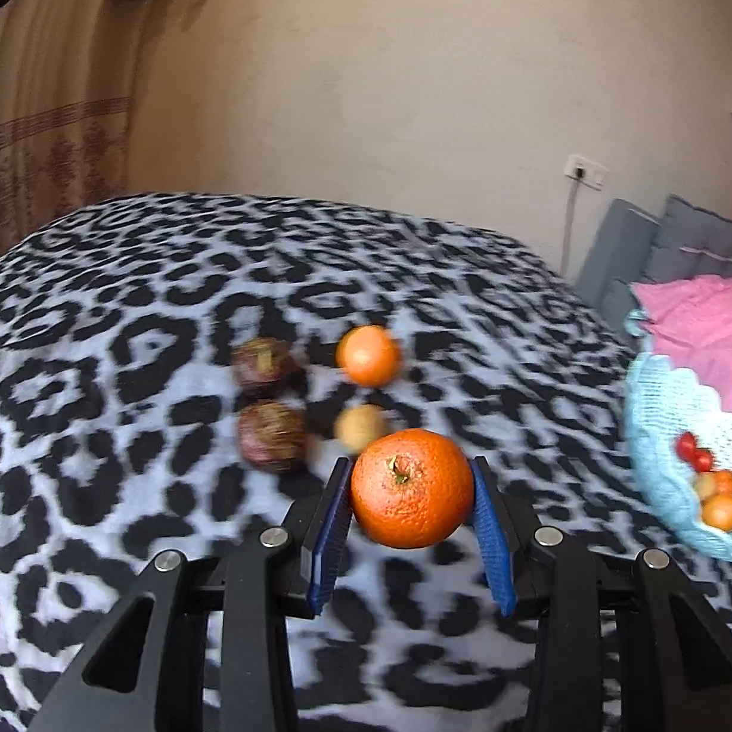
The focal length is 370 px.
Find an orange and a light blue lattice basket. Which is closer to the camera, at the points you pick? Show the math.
Orange: at (413, 484), depth ≈ 9.8 cm
Light blue lattice basket: at (668, 403), depth ≈ 29.9 cm
Depths: 9.8 < 29.9
Answer: orange
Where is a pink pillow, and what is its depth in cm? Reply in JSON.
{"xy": [701, 338], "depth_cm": 92.7}
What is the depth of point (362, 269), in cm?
34.6
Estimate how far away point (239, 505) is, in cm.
15.6
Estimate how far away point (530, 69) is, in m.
0.811
